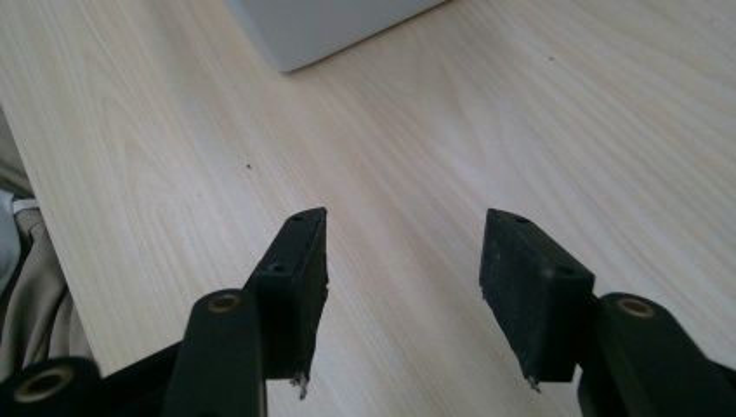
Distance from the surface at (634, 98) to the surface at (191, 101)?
261 millimeters
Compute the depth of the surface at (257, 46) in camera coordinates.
207 millimeters
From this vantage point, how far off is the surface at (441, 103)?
218 millimeters
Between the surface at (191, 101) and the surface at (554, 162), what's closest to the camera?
the surface at (554, 162)
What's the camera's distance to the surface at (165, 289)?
213 millimeters
